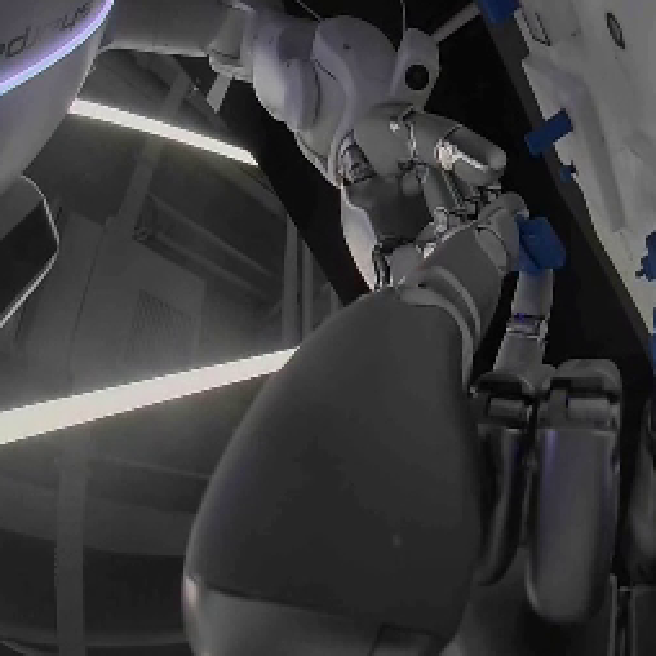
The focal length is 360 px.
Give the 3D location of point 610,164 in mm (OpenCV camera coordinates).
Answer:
(198, -100, 184)

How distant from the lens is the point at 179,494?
2503 mm

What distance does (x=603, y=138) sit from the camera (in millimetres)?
178

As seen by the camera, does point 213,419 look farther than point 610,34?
Yes

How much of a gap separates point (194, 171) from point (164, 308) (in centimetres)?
103.8

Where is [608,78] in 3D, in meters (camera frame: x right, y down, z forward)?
(0.142, -0.112, 0.127)

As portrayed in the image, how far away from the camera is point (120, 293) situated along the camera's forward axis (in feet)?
7.512

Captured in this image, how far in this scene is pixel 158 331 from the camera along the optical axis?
2468 mm

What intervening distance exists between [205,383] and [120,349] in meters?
0.810

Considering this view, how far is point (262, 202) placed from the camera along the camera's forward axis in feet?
11.545

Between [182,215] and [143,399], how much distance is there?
1618 millimetres

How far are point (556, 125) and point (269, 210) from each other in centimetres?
355.4

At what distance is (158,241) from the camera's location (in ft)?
8.591

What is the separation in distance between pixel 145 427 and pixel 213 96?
1.890 metres

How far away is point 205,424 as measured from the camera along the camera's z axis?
2675 mm

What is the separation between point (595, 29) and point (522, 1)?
59 mm

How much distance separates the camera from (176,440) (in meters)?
2.585

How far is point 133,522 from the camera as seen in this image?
6.992 ft

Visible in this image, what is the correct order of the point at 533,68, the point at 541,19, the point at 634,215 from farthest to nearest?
1. the point at 533,68
2. the point at 634,215
3. the point at 541,19

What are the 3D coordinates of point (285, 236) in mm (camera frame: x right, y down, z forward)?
(-461, -756, 3658)

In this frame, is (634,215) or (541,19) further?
(634,215)

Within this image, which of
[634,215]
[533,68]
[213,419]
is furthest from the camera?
[213,419]

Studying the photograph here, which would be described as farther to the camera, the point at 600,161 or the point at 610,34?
the point at 600,161
